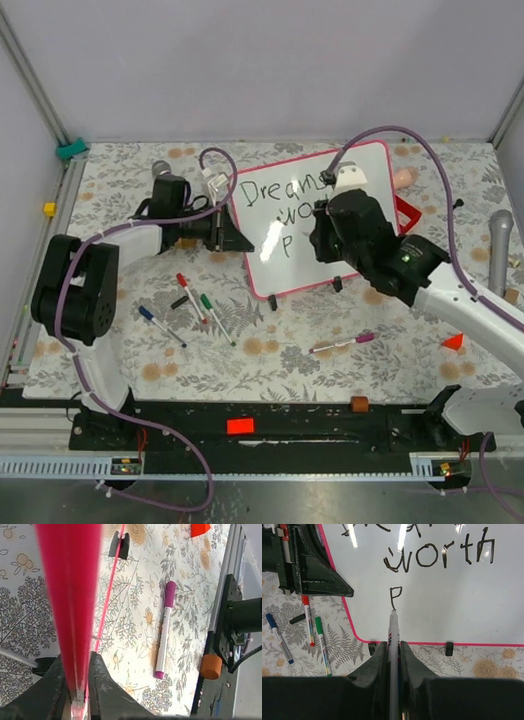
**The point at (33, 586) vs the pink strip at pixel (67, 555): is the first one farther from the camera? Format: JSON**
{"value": true}

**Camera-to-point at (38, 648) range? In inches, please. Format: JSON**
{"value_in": 9.6}

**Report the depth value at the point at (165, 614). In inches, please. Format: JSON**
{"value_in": 16.6}

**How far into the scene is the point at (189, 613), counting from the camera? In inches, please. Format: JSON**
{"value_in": 19.2}

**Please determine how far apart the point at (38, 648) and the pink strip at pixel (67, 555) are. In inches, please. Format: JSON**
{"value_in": 8.1}

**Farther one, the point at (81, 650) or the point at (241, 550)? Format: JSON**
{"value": "point at (241, 550)"}

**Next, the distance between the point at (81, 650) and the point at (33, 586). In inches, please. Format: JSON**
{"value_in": 7.4}

